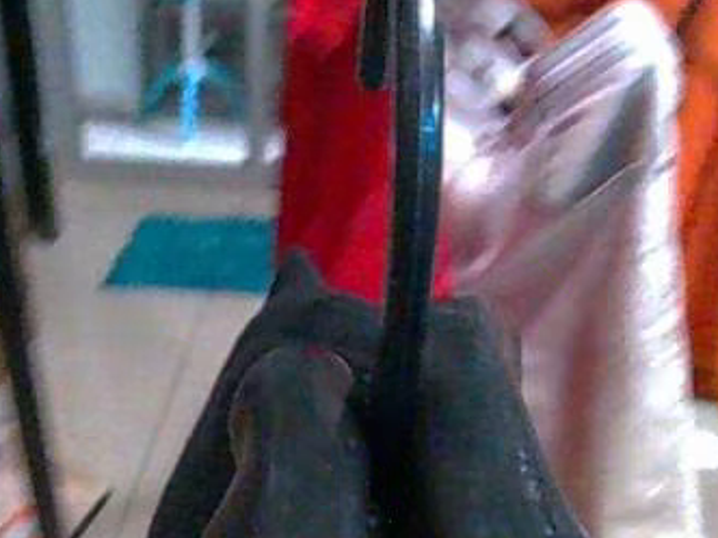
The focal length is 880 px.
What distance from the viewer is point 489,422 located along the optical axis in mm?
74

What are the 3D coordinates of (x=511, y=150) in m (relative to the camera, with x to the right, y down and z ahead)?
(0.106, -0.082, 0.627)

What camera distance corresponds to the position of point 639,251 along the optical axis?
0.573 m

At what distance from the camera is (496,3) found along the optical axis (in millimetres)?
703

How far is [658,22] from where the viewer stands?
0.575 m

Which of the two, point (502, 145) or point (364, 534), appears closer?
point (364, 534)

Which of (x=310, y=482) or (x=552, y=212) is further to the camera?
(x=552, y=212)

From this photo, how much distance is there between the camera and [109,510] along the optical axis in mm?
1118

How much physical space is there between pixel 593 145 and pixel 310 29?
19.4 cm

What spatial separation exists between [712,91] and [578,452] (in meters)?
0.260

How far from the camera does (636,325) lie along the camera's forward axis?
0.584 meters

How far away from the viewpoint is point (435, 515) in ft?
0.215

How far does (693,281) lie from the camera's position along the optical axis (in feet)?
2.052

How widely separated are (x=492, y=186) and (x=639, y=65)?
0.431ft

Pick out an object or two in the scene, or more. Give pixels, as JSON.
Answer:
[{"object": "black hanger", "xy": [409, 139]}]

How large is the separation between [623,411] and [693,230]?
0.135 metres

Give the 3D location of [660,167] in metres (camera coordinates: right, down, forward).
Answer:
(0.186, -0.062, 0.558)
